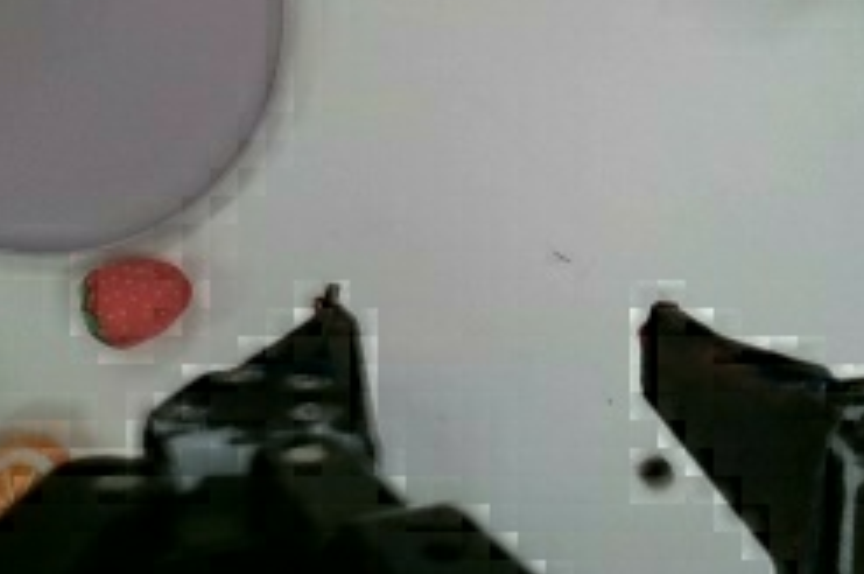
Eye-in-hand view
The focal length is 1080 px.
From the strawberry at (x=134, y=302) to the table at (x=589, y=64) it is 24.0 cm.
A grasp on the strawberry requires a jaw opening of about 5.0 cm.
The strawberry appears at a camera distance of 48.8 cm.
